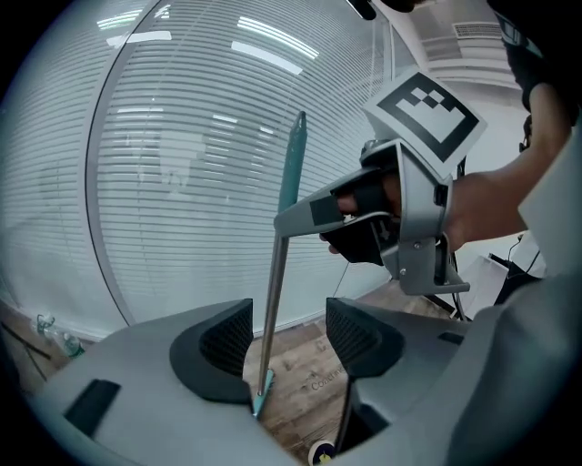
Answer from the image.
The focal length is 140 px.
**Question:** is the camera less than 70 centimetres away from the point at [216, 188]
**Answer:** Yes

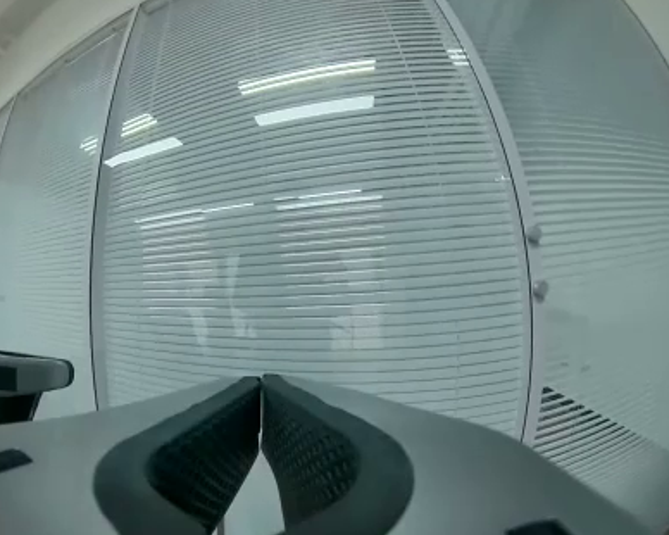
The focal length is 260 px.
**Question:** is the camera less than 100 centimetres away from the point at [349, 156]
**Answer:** Yes

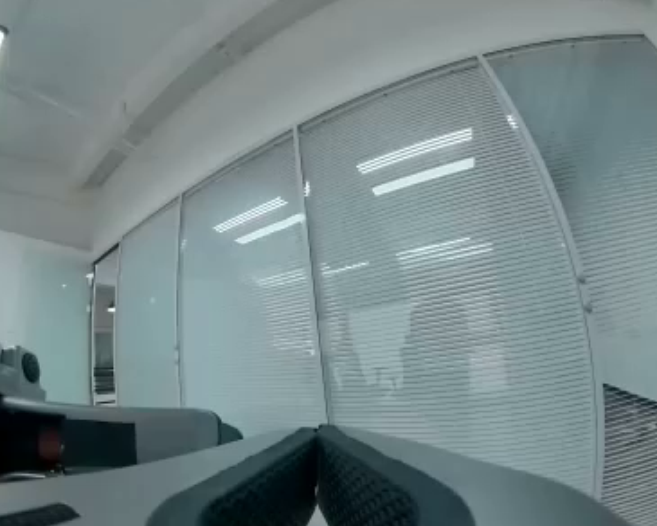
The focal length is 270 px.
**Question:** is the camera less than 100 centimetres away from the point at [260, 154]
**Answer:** No

